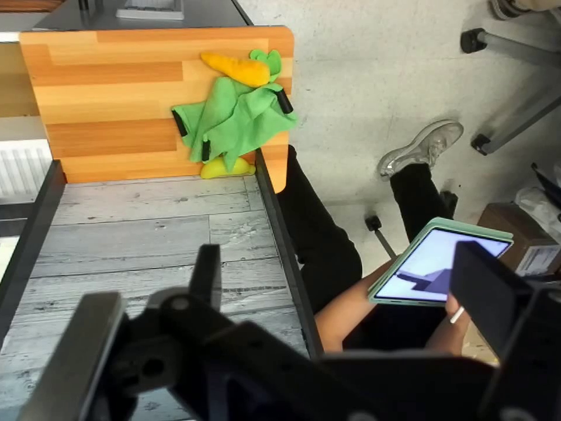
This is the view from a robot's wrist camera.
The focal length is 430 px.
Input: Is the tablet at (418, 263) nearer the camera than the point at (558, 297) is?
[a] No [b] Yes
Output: [a] No
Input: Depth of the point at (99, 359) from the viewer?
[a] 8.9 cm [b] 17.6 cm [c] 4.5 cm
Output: [a] 8.9 cm
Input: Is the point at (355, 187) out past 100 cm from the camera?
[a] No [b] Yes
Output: [b] Yes
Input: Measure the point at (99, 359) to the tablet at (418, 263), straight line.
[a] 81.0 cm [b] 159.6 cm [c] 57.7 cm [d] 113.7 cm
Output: [a] 81.0 cm
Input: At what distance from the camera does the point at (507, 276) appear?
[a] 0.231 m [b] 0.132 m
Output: [b] 0.132 m
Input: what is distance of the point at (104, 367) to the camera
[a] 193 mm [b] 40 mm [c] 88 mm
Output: [c] 88 mm
